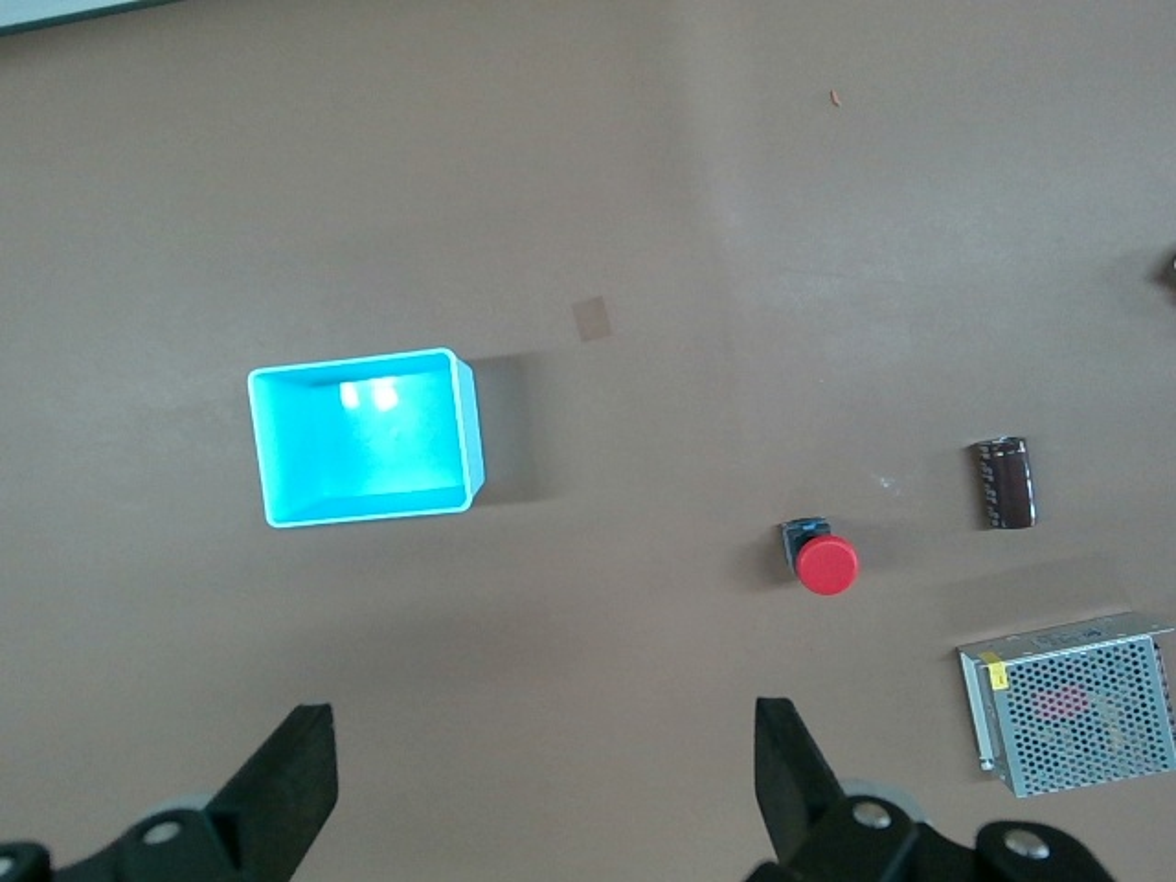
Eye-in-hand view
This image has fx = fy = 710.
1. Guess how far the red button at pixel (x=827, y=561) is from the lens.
17.8 inches
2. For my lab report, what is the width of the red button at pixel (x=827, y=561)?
1.5 inches
